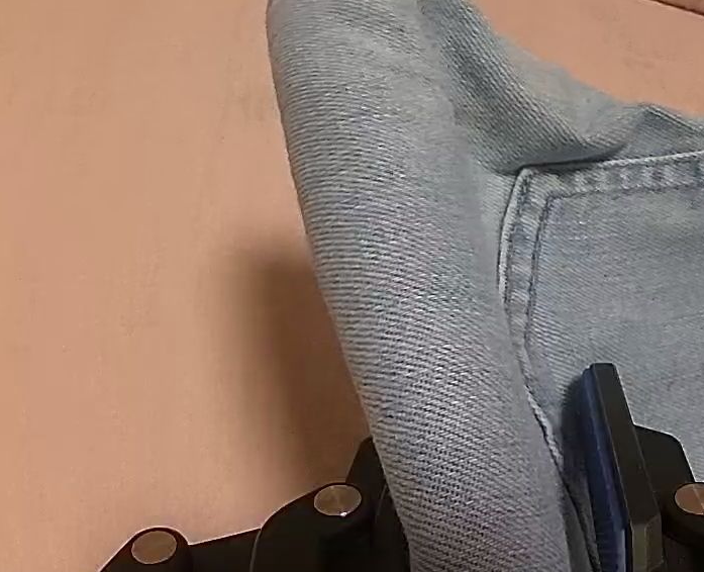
depth of the spot at pixel <308, 406>
Measure in centimeters. Just the number. Answer: 24.7
Tell me which of the spot at pixel <55, 170> and the spot at pixel <595, 62> sits nearer to the lens. Answer: spot at pixel <55, 170>
What's the distance from my viewpoint to the spot at pixel <658, 476>? Measure in centimeters. Just the number. Answer: 8.2
Does the spot at pixel <325, 134> or the spot at pixel <240, 312> sit farther from the camera? Answer: spot at pixel <240, 312>
Can you tell how far the spot at pixel <356, 300> is from the camera? Measure in centimeters. Just the number. Answer: 9.8
